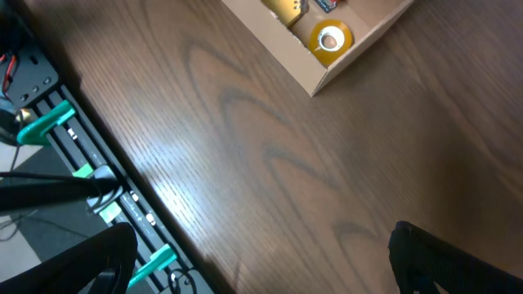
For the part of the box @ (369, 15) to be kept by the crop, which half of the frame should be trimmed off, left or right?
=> Left.
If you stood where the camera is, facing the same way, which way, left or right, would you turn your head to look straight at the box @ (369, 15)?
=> Right.
